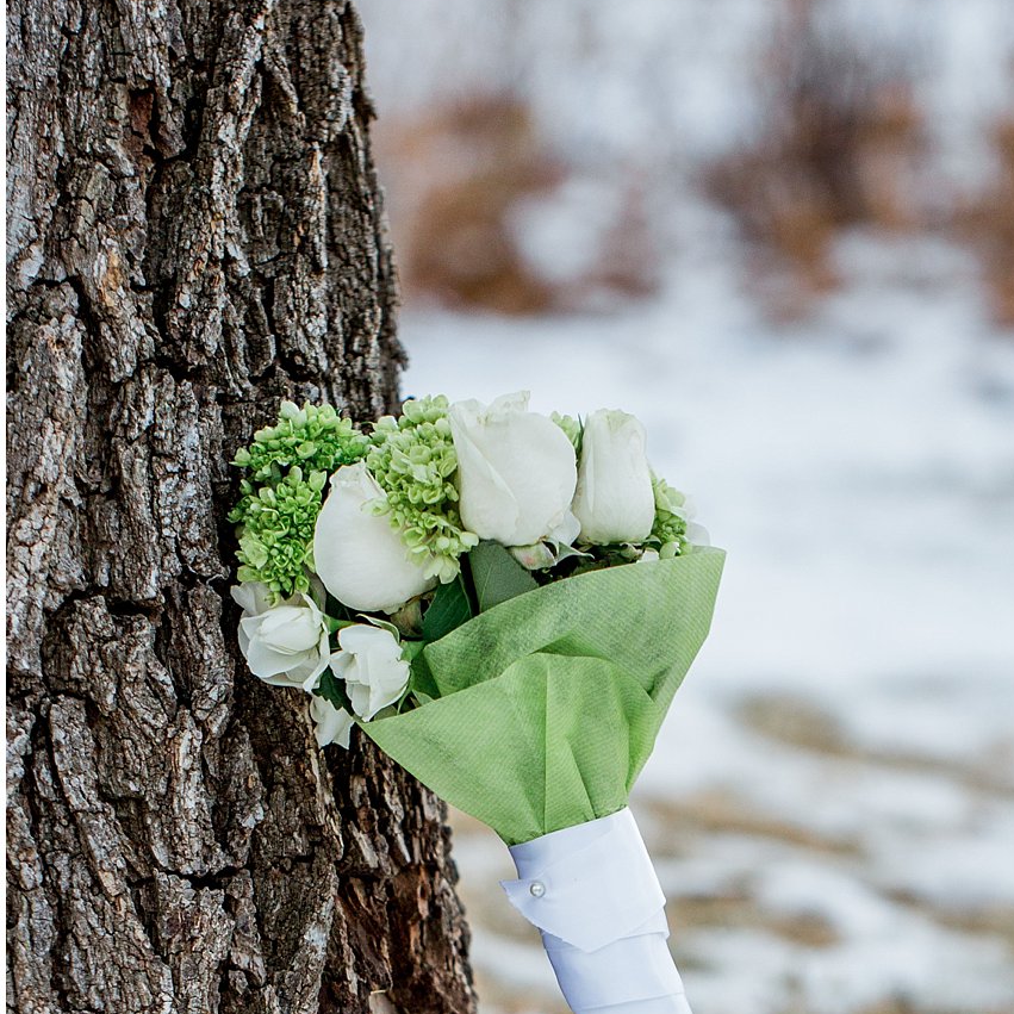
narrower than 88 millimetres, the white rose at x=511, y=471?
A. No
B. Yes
B
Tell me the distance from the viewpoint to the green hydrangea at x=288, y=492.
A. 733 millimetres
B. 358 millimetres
A
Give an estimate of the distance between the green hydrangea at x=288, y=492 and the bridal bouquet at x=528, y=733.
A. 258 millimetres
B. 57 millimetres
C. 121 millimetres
C
